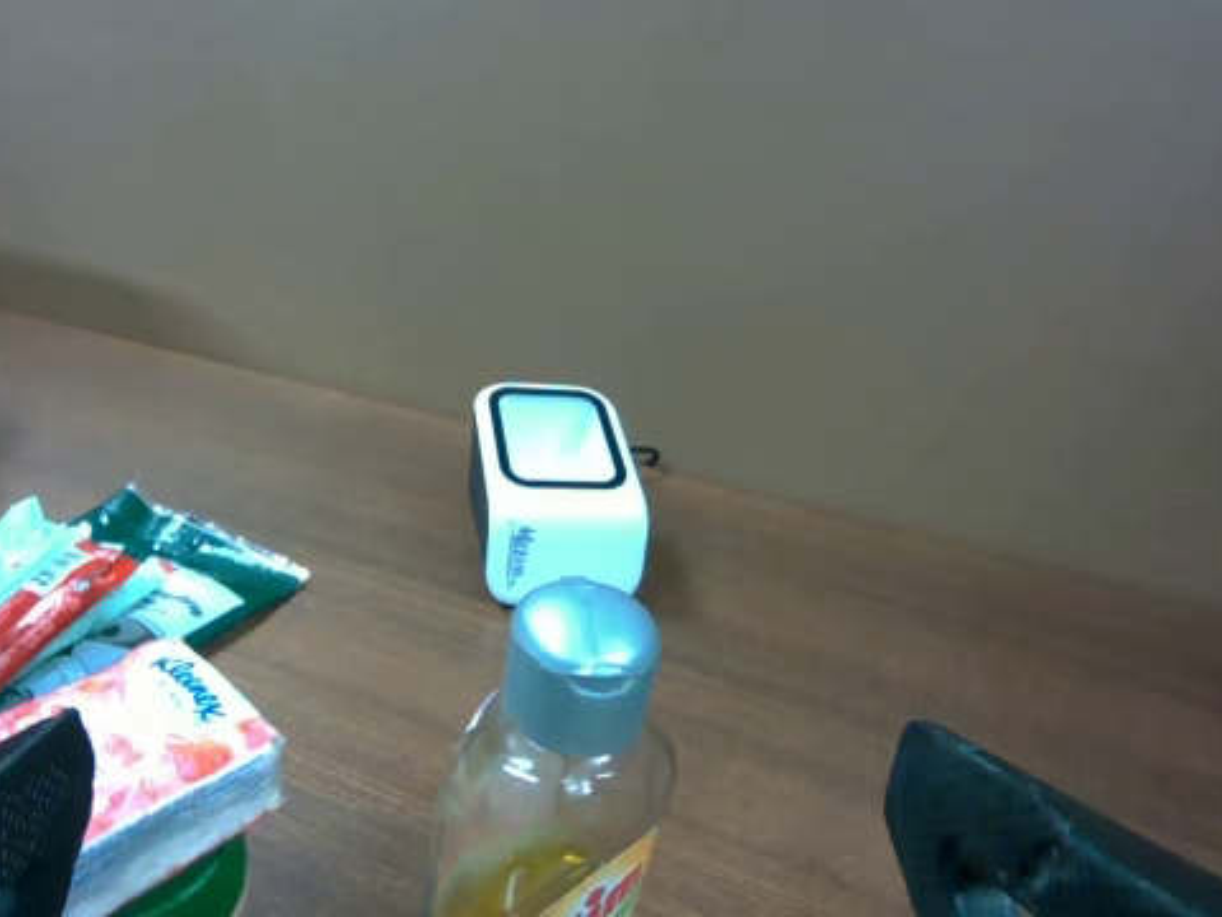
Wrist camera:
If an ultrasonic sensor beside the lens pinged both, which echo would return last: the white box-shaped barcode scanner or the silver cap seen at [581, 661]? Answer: the white box-shaped barcode scanner
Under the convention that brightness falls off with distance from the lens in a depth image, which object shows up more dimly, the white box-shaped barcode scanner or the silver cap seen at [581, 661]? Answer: the white box-shaped barcode scanner
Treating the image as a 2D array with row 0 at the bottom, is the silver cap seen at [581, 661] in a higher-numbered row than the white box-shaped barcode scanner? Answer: no
